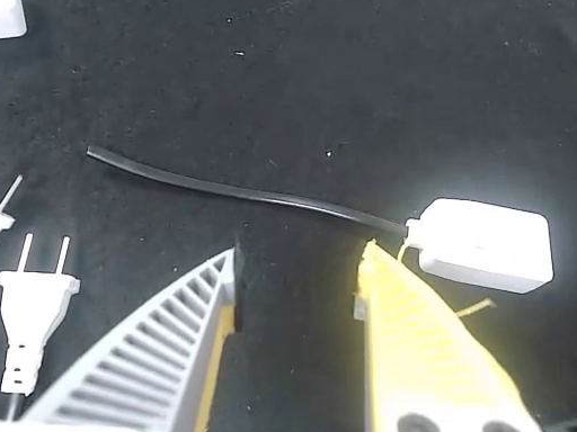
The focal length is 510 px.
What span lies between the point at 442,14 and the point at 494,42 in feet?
0.104

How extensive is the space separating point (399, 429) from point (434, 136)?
0.184 meters

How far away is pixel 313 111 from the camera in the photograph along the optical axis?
0.783 ft

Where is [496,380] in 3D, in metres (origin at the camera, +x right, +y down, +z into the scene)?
(0.034, 0.027, 0.085)

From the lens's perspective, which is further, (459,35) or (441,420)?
(459,35)

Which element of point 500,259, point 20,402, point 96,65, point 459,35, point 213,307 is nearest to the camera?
point 213,307

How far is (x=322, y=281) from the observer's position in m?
0.205

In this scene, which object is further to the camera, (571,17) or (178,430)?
(571,17)

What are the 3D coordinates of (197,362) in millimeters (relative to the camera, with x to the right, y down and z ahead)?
(-16, 26, 94)

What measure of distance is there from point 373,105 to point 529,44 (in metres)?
0.103

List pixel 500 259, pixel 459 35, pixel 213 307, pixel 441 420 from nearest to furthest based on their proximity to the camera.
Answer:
1. pixel 441 420
2. pixel 213 307
3. pixel 500 259
4. pixel 459 35

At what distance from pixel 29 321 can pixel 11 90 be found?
108mm

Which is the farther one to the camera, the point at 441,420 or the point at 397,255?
the point at 397,255

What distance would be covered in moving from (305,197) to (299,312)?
0.163 ft

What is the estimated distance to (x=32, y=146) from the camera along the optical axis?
21.4cm

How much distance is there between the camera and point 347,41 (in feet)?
0.851

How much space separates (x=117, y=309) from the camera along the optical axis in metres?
0.191

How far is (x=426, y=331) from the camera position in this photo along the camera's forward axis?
0.315 feet

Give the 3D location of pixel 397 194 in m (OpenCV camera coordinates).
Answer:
(0.048, -0.010, 0.226)

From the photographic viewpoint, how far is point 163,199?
0.211 m

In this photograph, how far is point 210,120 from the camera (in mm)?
229

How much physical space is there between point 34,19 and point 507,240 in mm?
234

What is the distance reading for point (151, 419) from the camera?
0.257 ft
